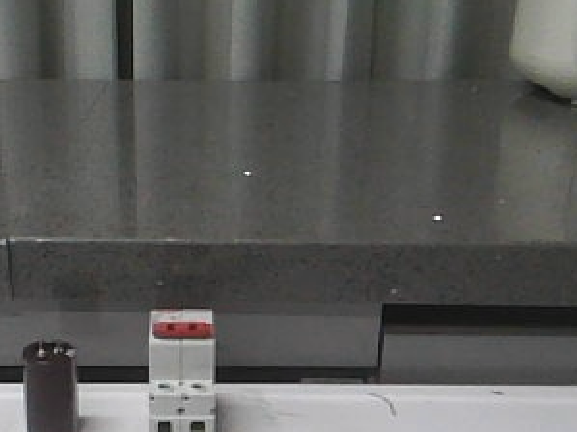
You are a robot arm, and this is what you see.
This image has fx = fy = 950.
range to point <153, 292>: 582 mm.
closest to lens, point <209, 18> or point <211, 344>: Point <211, 344>.
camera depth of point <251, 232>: 592 mm.
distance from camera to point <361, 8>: 1071 mm.
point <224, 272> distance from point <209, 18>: 523 mm.
